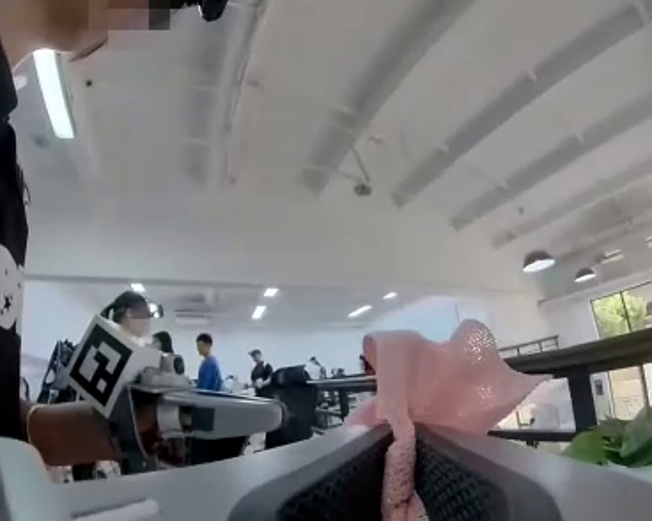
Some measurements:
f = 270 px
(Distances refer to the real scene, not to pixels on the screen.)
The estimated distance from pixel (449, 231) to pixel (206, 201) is 4.7 meters.
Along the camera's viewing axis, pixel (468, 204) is 5.0 meters out.
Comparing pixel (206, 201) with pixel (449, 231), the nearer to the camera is pixel (206, 201).
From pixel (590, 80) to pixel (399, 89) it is 2.6 meters.
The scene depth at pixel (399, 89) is 2.5 meters.
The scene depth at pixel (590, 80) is 2.1 meters.
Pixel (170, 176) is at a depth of 3.6 meters.
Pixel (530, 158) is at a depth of 3.6 meters.
